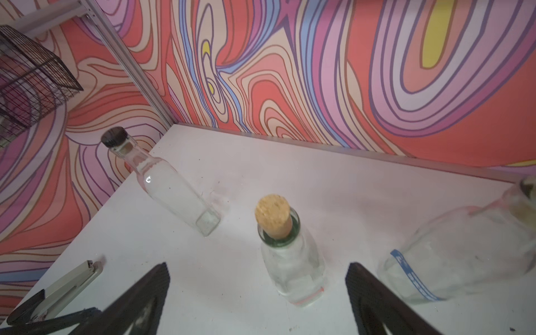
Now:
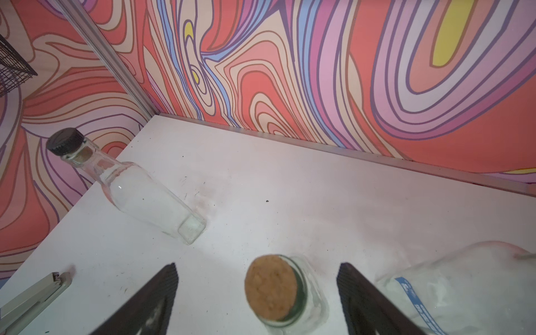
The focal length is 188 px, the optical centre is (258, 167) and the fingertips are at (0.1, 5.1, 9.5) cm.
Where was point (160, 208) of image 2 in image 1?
[182, 199]
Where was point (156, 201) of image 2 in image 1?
[179, 192]
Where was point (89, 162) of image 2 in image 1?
[129, 155]
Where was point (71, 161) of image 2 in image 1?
[117, 153]
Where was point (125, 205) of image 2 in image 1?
[155, 193]
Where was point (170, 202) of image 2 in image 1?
[190, 196]
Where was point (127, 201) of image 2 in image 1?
[157, 189]
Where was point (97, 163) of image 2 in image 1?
[134, 156]
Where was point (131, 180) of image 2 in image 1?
[160, 172]
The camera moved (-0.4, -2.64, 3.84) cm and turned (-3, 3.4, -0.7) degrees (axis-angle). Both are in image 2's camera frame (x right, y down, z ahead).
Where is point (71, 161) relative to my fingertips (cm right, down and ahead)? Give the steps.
In image 1: (117, 153)
Lens distortion: small
Corrected for the turn = (117, 153) rotated by (3, -3.4, 0.7) degrees = (98, 140)
Shift in x = 98 - 71 = 27 px
Pixels from centre = 98 - 258 = -160 px
Depth = (focal length * move right - pixels from centre * move ahead) / shift = (188 * (-0.4) - (-160) * 3.84) / 27 = (-75.2 - (-614.4)) / 27 = 539.2 / 27 = 20.0 cm
Right of the camera = (x - centre x) * depth / focal length = (71 - 258) * 20.0 / 188 = -19.9 cm
Down from the camera = (y - centre y) * depth / focal length = (161 - 167) * 20.0 / 188 = -0.6 cm
From the fingertips = (right, down, depth) - fingertips = (-19.9, -0.6, 20.0) - (0.1, 5.1, 9.5) = (-20.0, -5.7, 10.5) cm
Is that point where the fingertips would close? no
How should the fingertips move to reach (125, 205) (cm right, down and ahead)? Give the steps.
In image 1: (155, 193)
Lens distortion: small
Corrected for the turn = (155, 193) rotated by (3, -3.4, 0.7) degrees = (140, 182)
Shift in y = 182 - 205 = -23 px
Pixels from centre = 182 - 167 = 15 px
Depth = (focal length * move down - pixels from centre * move ahead) / shift = (188 * (-2.64) - 15 * 3.84) / (-23) = (-496.32 - 57.6) / (-23) = -553.92 / (-23) = 24.1 cm
Right of the camera ~ -17.0 cm
Down from the camera ~ 4.6 cm
From the fingertips = (right, down, depth) - fingertips = (-17.0, 4.6, 24.1) - (0.1, 5.1, 9.5) = (-17.1, -0.5, 14.6) cm
Is that point where the fingertips would close? no
